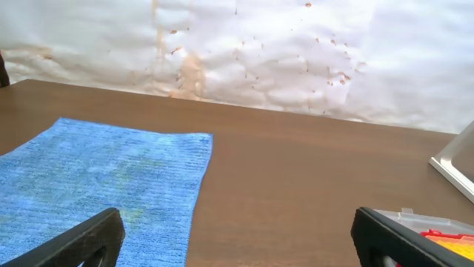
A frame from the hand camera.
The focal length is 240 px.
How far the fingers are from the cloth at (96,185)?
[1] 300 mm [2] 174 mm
1
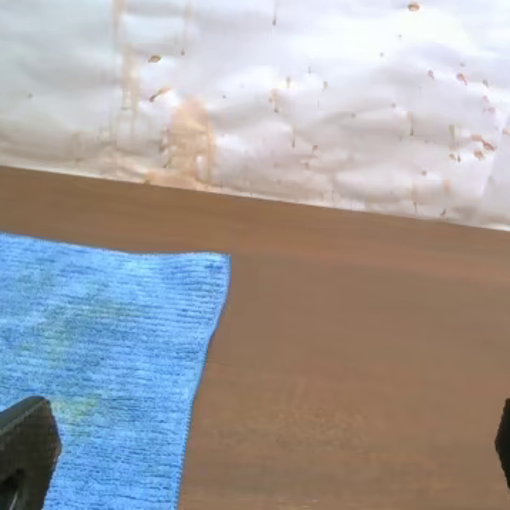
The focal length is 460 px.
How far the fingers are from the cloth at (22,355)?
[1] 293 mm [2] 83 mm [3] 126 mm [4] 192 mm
1
